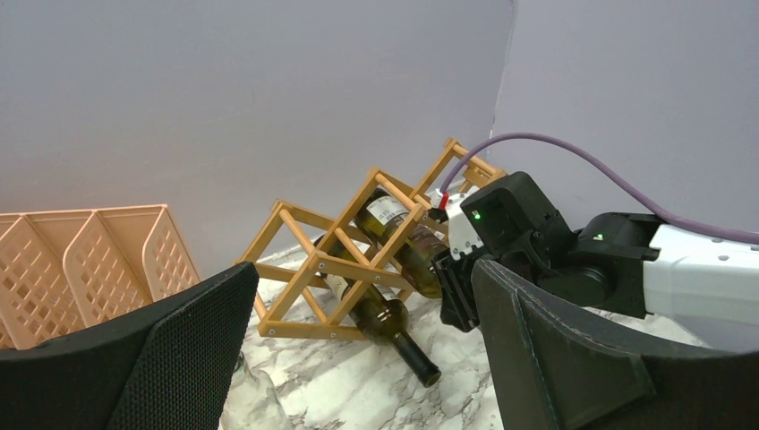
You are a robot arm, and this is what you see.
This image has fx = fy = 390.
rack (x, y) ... (319, 264)
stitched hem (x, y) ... No stitched hem in this image.
